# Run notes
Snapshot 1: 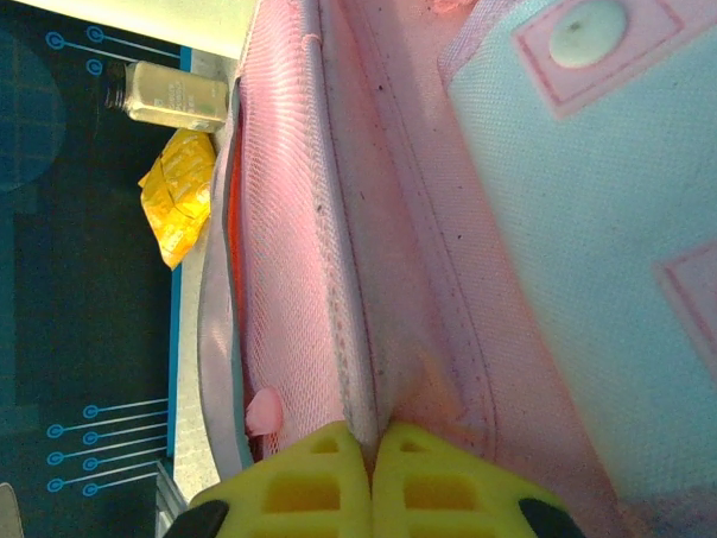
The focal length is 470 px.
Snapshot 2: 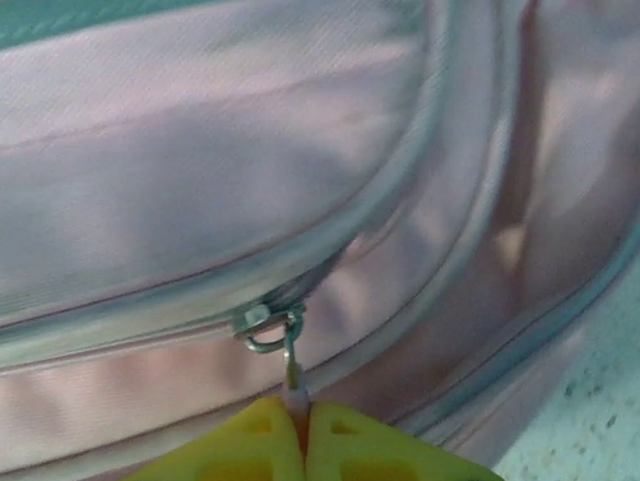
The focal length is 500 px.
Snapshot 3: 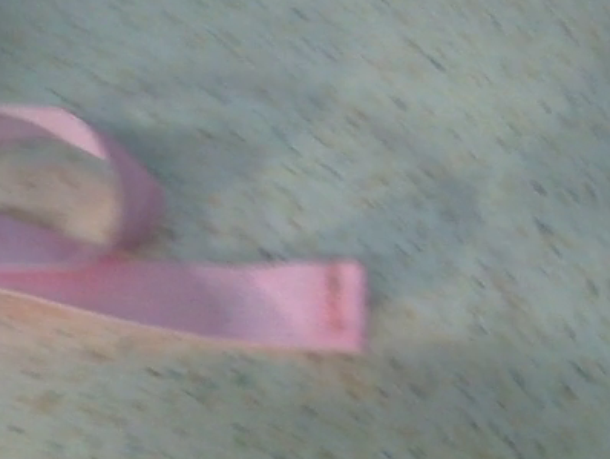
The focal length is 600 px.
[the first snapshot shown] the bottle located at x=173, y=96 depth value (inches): 17
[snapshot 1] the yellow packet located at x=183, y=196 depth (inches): 18
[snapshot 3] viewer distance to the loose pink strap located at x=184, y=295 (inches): 7
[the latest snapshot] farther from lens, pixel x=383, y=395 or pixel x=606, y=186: pixel x=606, y=186
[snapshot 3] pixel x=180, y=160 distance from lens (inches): 8
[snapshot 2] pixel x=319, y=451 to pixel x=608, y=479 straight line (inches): 5
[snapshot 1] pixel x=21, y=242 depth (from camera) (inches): 21
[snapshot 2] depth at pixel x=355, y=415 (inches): 3
